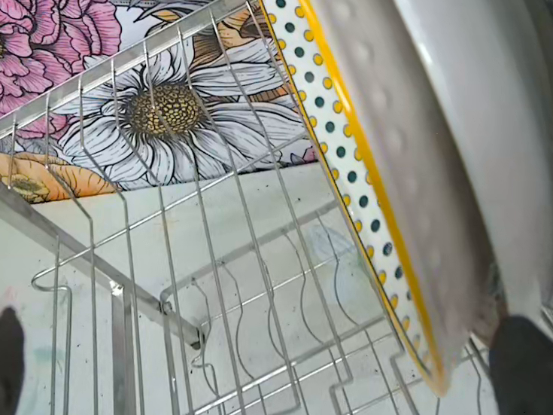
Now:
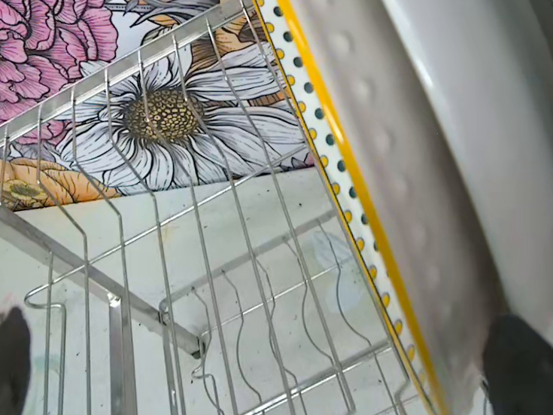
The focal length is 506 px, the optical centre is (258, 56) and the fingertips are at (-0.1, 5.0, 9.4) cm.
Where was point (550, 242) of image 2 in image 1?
[536, 218]
